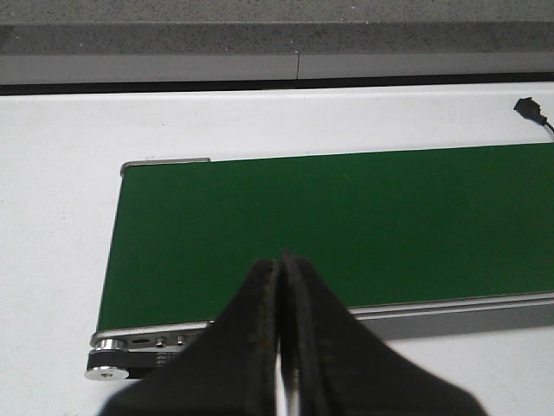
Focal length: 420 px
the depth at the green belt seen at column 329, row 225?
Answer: 13.7 in
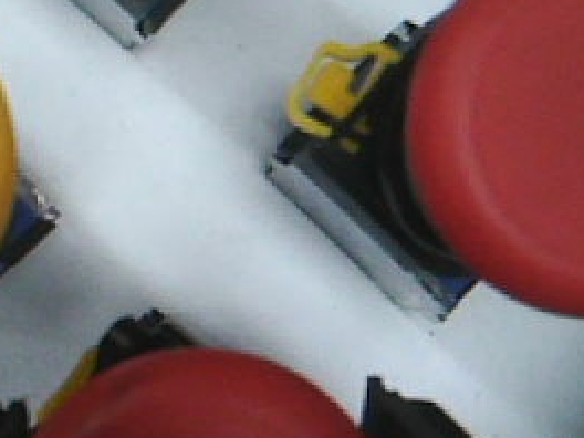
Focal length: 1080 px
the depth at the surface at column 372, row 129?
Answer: 5.7 in
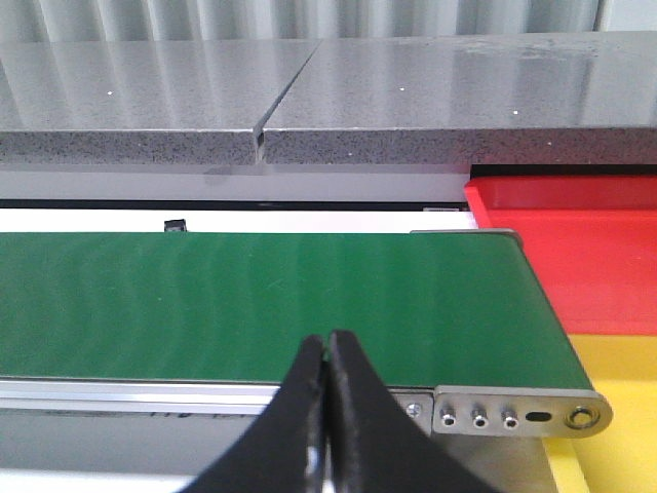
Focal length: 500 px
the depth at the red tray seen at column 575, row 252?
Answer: 18.4 in
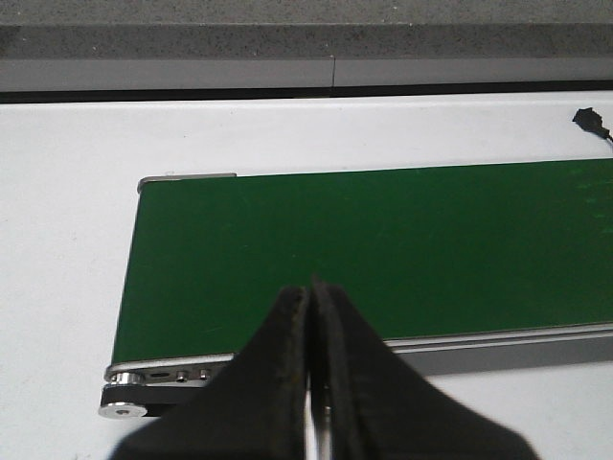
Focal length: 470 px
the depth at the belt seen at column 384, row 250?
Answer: 13.7 in
